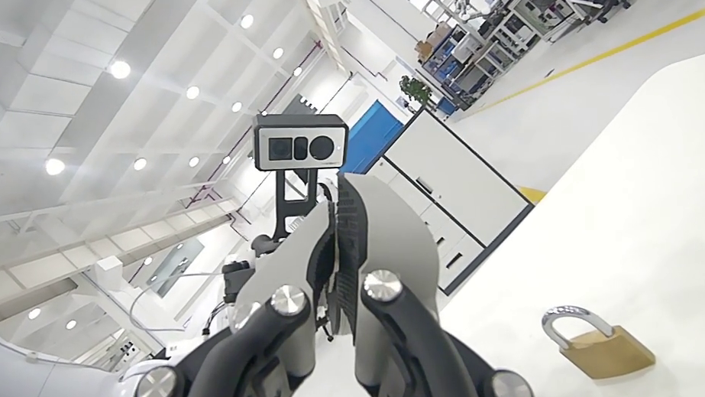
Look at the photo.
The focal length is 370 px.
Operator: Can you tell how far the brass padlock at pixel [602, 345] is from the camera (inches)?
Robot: 8.9 in
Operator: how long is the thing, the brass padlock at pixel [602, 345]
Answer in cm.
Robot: 6.5 cm
